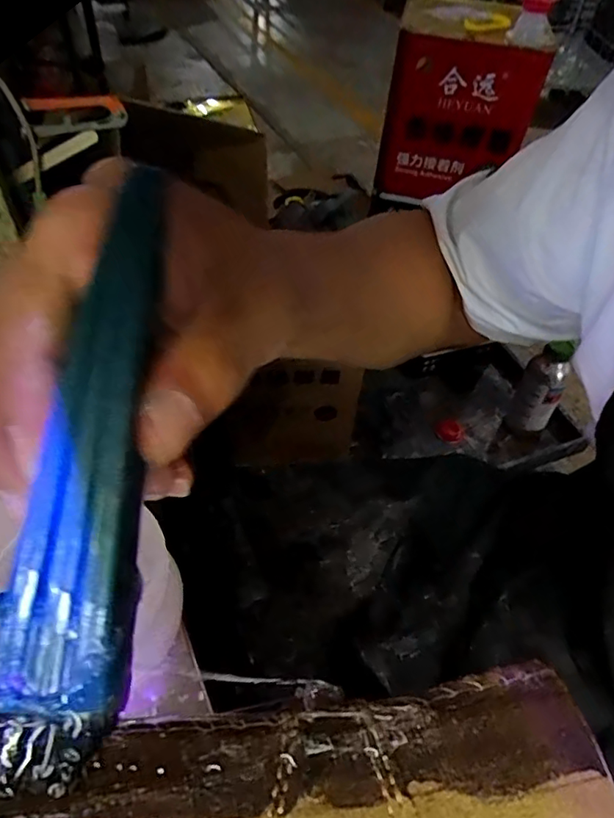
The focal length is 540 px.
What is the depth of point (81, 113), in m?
0.341
